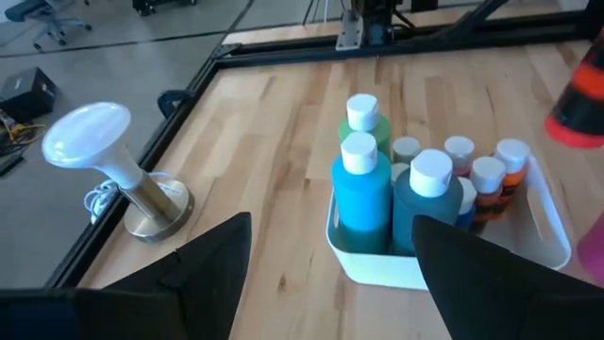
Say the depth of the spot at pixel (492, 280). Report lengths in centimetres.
6.8 centimetres
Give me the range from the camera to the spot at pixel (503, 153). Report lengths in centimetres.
28.1 centimetres
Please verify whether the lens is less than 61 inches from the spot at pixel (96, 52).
no
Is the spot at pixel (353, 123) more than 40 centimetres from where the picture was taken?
no
